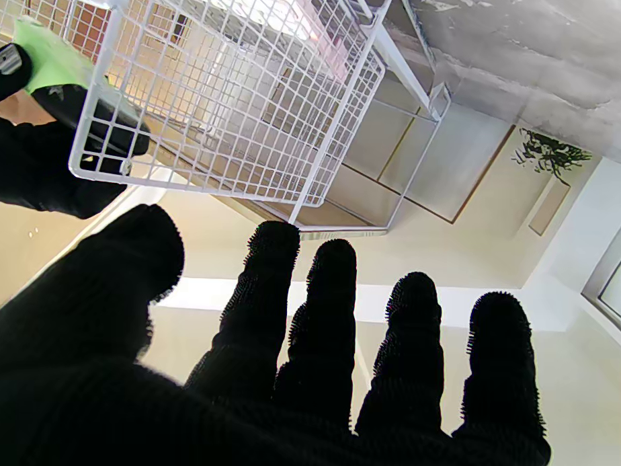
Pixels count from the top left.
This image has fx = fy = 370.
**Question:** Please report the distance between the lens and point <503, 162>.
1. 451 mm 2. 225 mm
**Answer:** 1

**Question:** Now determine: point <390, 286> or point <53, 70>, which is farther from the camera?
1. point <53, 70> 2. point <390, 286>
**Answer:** 2

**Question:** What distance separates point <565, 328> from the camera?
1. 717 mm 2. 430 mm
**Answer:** 2

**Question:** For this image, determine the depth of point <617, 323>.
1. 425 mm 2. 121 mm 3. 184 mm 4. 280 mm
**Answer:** 1

